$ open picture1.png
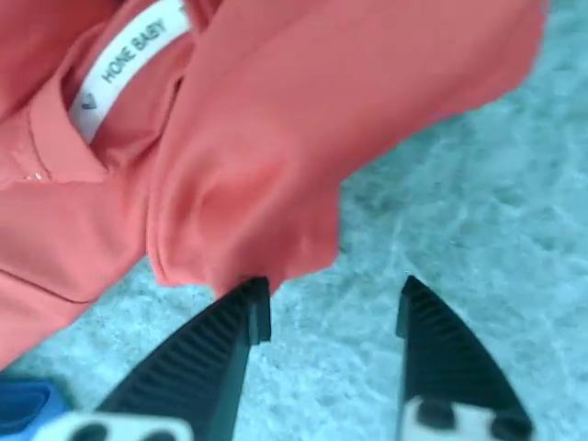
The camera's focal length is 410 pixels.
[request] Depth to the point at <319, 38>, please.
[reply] 11.4 cm
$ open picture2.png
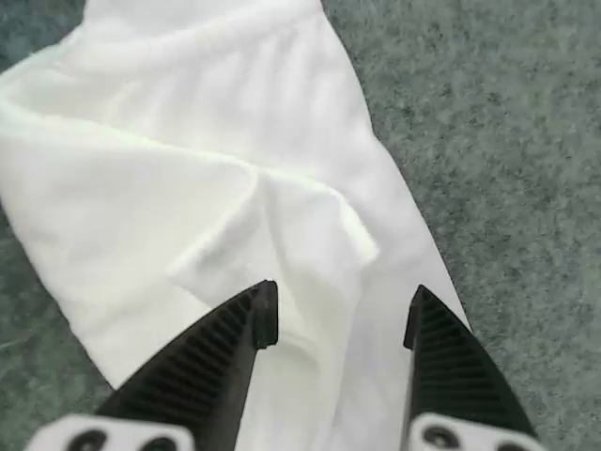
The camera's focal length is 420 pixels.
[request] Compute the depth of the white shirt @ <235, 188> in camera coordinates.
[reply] 13.7 cm
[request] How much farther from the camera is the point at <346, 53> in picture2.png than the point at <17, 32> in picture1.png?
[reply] 3.1 cm
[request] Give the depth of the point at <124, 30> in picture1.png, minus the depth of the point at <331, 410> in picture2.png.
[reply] -3.6 cm
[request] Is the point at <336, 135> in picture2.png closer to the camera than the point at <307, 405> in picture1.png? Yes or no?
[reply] yes
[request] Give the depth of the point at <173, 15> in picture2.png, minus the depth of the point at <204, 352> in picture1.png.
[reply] 2.8 cm
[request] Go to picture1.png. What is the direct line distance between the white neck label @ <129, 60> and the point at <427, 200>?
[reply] 10.9 cm
